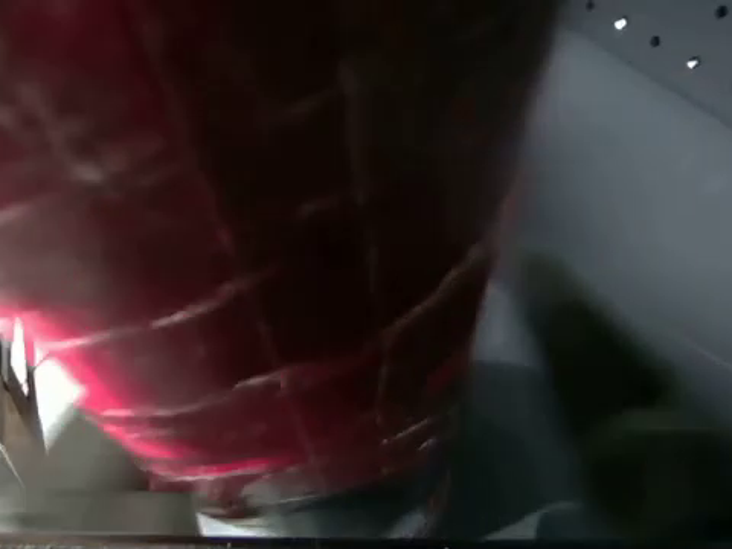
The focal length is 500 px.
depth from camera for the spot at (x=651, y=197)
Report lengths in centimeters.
I'd say 24.2 cm.
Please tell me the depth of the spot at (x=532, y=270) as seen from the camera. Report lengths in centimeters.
Close to 22.9 cm.
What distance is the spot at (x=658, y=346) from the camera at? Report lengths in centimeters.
Maybe 20.3 cm.
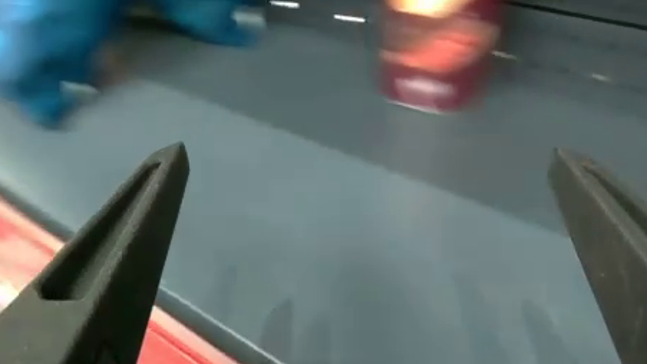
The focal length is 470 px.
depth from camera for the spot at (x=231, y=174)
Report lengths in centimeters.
I'd say 29.3 cm.
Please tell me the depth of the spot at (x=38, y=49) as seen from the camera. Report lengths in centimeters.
Close to 32.9 cm.
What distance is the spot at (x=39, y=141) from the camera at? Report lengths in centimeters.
Maybe 31.8 cm.
